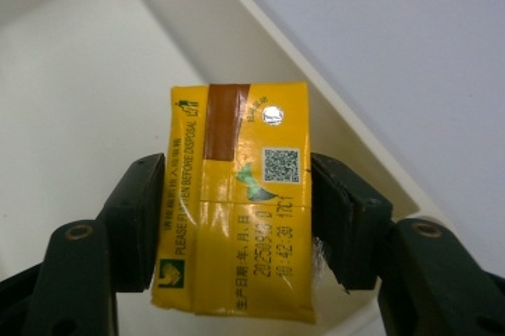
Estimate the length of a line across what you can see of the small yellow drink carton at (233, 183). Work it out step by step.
True size ≈ 6.7 cm
Endpoints: (233, 84), (233, 315)
Size in the image = 315 − 84 = 231 px
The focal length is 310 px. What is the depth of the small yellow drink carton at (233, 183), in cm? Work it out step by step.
Distance = focal length × true size / size in the image = 310 × 6.7 / 231 = 9.0 cm
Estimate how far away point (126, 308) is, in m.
0.175
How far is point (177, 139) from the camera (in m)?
0.087
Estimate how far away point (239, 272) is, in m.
0.087
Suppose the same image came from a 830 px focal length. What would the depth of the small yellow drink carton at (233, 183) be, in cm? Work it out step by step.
Distance = focal length × true size / size in the image = 830 × 6.7 / 231 = 24.1 cm
